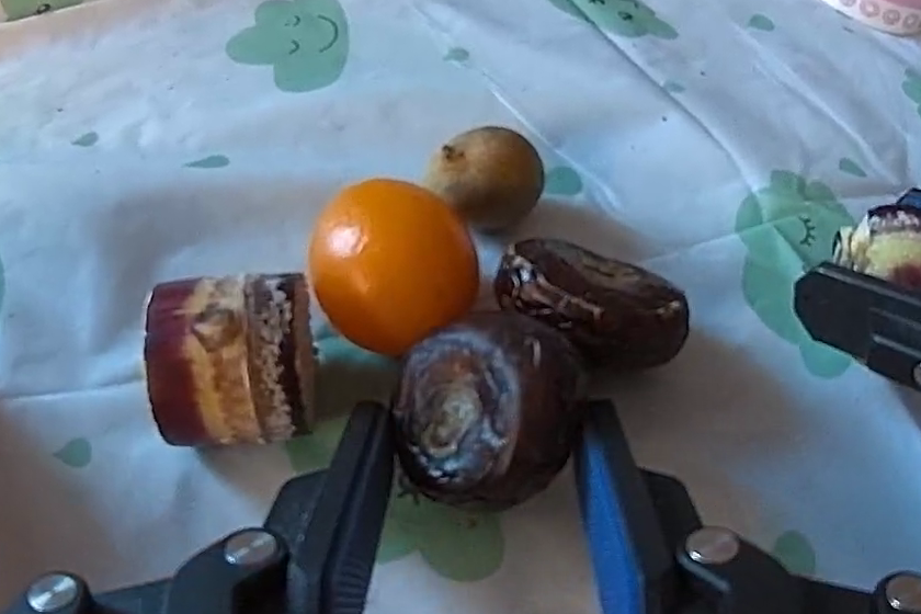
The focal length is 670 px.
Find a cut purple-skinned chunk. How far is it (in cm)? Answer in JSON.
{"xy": [228, 357], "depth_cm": 10.8}
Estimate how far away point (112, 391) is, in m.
0.130
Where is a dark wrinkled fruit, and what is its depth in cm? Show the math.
Position in the image: (486, 423)
Opposite edges: (461, 505), (513, 313)
Span in pixels = √((513 − 461)² + (505 − 313)²) = 199 px
Real span ≈ 3.4 cm
Depth = focal length × real span ÷ span in pixels = 670 × 3.4 ÷ 199 = 11.4 cm
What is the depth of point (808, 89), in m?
0.236
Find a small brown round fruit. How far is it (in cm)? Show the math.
Position in the image: (486, 177)
Opposite edges: (451, 138), (531, 213)
Span in pixels = √((531 − 451)² + (213 − 138)²) = 110 px
Real span ≈ 2.7 cm
Depth = focal length × real span ÷ span in pixels = 670 × 2.7 ÷ 110 = 16.4 cm
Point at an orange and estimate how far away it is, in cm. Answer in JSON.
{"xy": [393, 264], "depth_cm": 12.9}
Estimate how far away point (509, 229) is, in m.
0.172
